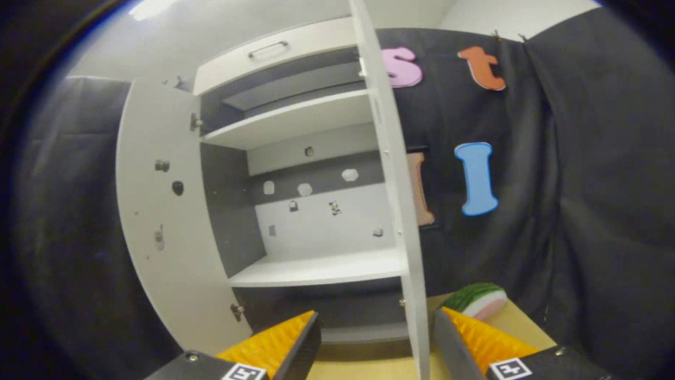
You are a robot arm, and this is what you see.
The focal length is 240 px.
### When you look at this photo, can you tell me which of the two, point (553, 311) or point (401, 196), is positioned farther away from the camera that took it? Use a full sentence.
In this photo, of point (553, 311) and point (401, 196), the more distant one is point (553, 311).

### farther from camera: point (389, 138) than point (347, 179)?
no

### Give me the depth of point (554, 165). A rough figure will do. Use a full sentence.
From the look of it, point (554, 165) is 67 cm from the camera.

### If I drew a straight line from point (264, 295) to point (374, 64), how long would it be? A rough figure will do. Use a full sentence.
The estimated distance from point (374, 64) to point (264, 295) is 78 cm.

### What's the 3D distance point (389, 138) to point (553, 311)? A rough figure will do. Use a full sentence.
As the crow flies, point (389, 138) to point (553, 311) is 129 cm.

### need distance point (401, 196) to point (554, 165)
A rough figure will do. Use a full sentence.
Measured in 3D, the distance from point (401, 196) to point (554, 165) is 97 cm.

### How far off is point (264, 295) from whoever took this picture? A rough figure will do. Use a full sentence.
Point (264, 295) is at a depth of 69 cm.

### What's the depth to point (374, 64)? A rough figure will do. Use a full sentence.
From the viewpoint of this photo, point (374, 64) is 22 cm away.

